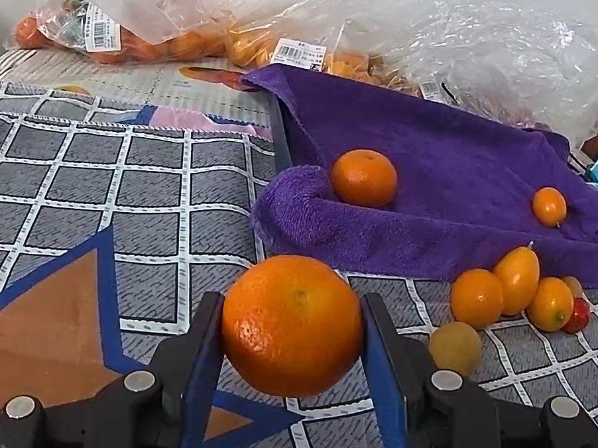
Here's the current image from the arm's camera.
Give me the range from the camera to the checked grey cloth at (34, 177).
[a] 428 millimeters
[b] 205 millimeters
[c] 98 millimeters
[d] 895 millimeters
b
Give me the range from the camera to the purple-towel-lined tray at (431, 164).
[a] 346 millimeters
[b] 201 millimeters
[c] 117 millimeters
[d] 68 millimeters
a
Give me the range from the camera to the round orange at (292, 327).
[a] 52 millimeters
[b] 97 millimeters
b
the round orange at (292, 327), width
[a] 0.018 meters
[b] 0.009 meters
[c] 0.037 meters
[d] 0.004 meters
c
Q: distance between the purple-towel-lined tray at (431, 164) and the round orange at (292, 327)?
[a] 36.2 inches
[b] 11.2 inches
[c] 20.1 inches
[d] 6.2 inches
b
